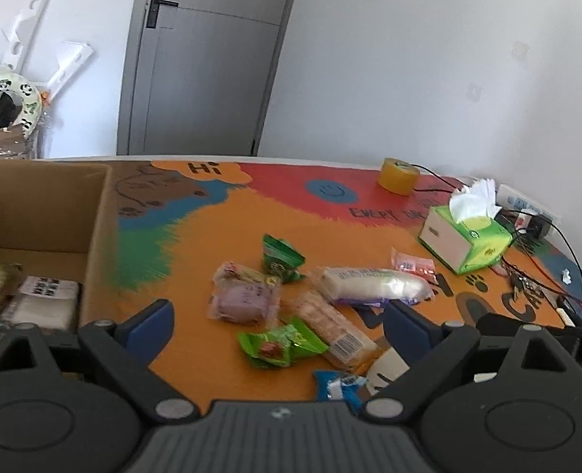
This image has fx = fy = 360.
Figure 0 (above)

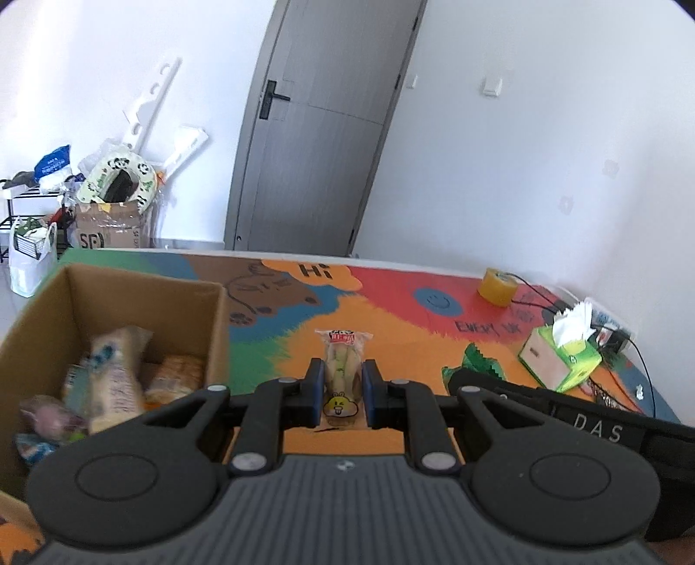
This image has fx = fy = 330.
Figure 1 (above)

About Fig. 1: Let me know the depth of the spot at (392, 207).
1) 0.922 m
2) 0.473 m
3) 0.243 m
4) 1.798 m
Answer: 4) 1.798 m
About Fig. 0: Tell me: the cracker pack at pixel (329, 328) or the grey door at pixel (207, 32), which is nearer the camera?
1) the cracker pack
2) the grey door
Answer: 1) the cracker pack
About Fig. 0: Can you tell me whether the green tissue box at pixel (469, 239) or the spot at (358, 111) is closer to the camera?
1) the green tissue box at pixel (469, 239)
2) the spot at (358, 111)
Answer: 1) the green tissue box at pixel (469, 239)
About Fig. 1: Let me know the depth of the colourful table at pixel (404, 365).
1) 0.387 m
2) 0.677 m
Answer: 1) 0.387 m
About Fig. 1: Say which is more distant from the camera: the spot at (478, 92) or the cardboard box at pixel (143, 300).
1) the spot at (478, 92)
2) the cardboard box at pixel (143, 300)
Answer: 1) the spot at (478, 92)
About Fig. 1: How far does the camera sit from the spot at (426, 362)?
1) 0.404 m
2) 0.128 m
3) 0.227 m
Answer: 1) 0.404 m
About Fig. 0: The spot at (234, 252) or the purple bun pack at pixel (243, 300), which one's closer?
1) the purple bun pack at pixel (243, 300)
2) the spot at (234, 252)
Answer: 1) the purple bun pack at pixel (243, 300)
